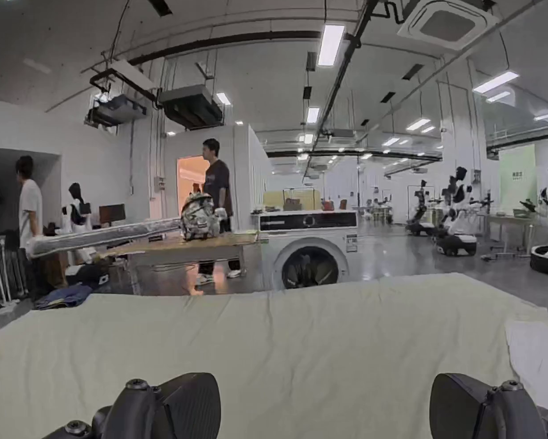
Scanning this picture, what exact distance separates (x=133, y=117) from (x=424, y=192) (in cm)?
772.8

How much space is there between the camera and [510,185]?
11.264ft

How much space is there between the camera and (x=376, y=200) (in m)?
7.225

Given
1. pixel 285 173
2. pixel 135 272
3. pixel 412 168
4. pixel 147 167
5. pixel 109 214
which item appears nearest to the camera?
pixel 135 272

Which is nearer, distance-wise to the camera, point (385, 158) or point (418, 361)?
point (418, 361)

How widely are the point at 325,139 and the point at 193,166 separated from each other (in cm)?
427.0

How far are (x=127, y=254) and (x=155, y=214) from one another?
5.304m

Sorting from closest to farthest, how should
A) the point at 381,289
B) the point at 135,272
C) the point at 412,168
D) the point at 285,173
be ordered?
1. the point at 381,289
2. the point at 135,272
3. the point at 412,168
4. the point at 285,173

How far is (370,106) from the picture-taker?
26.579 ft

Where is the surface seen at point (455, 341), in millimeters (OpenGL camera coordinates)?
(411, -272, -425)

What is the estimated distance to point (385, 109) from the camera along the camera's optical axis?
8045 millimetres

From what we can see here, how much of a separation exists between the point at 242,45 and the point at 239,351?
7098 mm

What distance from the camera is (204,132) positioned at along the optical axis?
256.43 inches

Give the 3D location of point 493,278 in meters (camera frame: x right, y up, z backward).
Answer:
(2.723, -0.644, -2.266)

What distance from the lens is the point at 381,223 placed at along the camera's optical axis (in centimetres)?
697.7

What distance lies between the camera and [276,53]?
621.8 centimetres

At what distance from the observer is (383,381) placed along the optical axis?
0.359 meters

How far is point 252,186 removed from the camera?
6905mm

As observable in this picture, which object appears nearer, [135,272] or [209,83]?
[135,272]

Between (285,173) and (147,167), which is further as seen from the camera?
(285,173)

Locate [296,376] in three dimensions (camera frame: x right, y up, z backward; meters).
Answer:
(0.033, -0.297, -0.418)

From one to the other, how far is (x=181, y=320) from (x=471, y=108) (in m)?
7.799

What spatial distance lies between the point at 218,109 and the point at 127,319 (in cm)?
633.0
